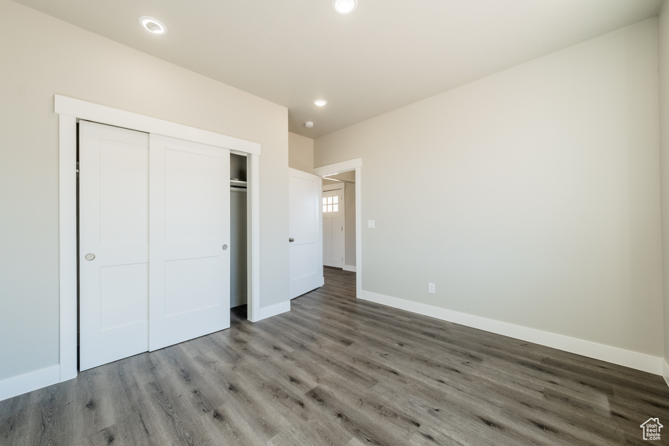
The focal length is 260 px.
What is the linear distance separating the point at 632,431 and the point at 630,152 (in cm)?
204

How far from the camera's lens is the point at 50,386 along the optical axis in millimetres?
1940

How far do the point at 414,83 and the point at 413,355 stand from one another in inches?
114

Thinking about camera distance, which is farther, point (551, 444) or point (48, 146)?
point (48, 146)

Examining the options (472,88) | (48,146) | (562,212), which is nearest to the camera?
(48,146)

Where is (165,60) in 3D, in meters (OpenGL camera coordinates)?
(-1.66, 1.59, -2.52)

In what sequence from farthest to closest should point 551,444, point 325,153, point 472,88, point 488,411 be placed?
point 325,153 > point 472,88 > point 488,411 > point 551,444

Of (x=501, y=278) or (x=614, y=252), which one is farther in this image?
(x=501, y=278)

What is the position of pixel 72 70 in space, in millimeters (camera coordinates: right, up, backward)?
(-2108, 1220, -2068)

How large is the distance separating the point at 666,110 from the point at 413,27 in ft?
6.48

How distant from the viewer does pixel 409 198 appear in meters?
3.53

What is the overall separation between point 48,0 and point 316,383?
3374mm

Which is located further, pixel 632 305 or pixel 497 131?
pixel 497 131

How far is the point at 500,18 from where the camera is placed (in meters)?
2.02

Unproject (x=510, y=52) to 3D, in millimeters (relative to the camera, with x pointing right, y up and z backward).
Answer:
(1667, 1611, -2438)

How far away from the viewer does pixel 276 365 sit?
2213 mm

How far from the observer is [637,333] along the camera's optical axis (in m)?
2.12

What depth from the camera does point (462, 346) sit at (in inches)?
98.9

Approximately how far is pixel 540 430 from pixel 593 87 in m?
2.75

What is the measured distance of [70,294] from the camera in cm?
204

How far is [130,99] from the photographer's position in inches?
91.8

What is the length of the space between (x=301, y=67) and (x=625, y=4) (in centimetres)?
259

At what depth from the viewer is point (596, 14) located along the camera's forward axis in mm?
1991
